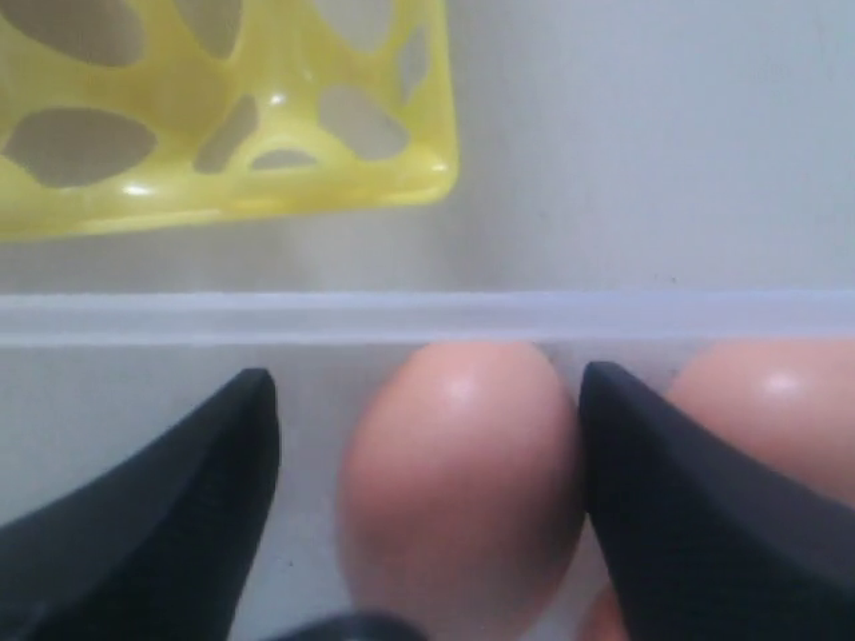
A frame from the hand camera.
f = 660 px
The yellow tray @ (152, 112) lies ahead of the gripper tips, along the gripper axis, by 1.3 inches.
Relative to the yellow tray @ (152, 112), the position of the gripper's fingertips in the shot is lower.
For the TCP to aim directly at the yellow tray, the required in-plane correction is 2.2 inches left and 2.3 inches up.
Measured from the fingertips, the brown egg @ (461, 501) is 0.6 inches away.
